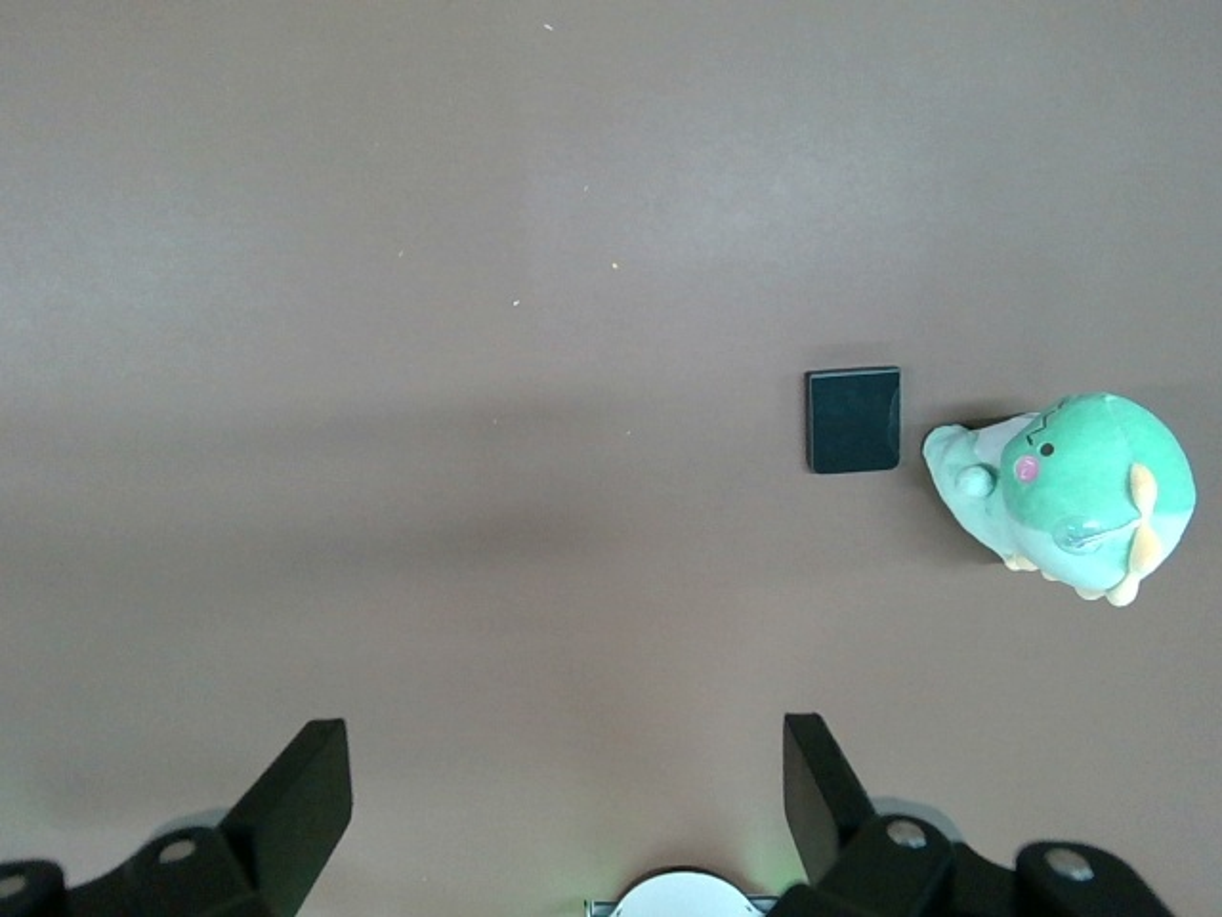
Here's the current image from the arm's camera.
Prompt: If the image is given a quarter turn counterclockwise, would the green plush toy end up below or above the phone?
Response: Above.

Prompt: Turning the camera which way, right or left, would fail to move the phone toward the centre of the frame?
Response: Left.

